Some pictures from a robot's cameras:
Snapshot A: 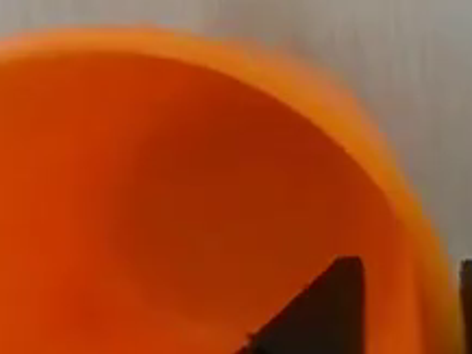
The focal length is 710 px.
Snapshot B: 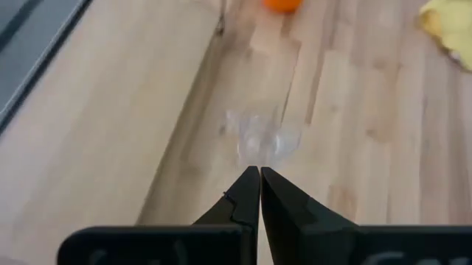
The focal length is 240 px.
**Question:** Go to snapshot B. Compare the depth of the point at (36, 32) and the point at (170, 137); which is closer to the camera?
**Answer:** point at (170, 137)

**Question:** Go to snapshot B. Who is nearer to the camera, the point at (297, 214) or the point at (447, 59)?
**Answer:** point at (297, 214)

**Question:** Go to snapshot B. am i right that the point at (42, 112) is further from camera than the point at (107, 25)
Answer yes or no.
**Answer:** No

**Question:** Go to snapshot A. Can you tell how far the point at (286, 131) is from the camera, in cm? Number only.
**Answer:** 14.8

